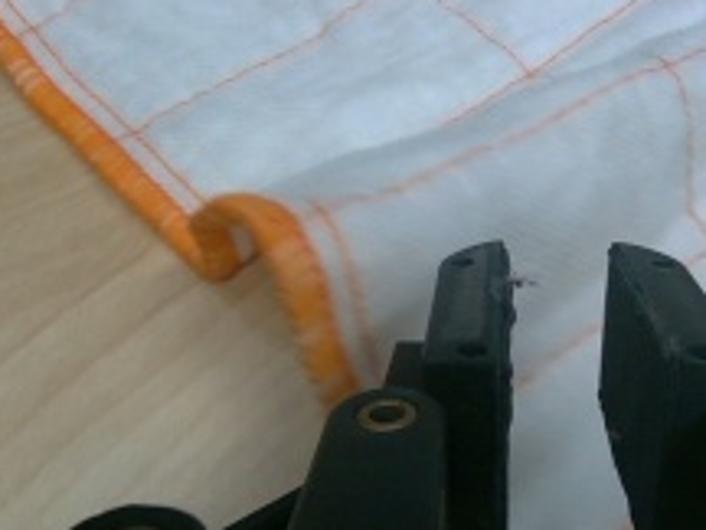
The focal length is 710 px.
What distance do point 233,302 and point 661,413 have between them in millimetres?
101

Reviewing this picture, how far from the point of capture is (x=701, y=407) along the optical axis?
0.07 m

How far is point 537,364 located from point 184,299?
0.07 metres

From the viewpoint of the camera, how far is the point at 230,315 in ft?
0.50

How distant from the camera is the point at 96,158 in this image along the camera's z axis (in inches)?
6.99

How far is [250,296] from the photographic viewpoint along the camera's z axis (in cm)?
15.5

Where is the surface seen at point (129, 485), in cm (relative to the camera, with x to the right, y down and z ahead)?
(-4.0, 4.0, 13.7)

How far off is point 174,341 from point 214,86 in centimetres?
6.9

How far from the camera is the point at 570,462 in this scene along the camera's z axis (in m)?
0.12

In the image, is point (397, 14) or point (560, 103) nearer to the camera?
point (560, 103)

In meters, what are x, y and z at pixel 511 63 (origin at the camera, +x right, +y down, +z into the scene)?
(0.041, -0.052, 0.182)

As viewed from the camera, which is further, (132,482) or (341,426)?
(132,482)

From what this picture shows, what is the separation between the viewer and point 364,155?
160 mm

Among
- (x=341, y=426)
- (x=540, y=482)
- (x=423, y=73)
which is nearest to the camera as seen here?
(x=341, y=426)

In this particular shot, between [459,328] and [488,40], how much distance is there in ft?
0.42

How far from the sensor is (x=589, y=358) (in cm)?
12.9

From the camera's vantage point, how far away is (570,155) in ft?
0.47
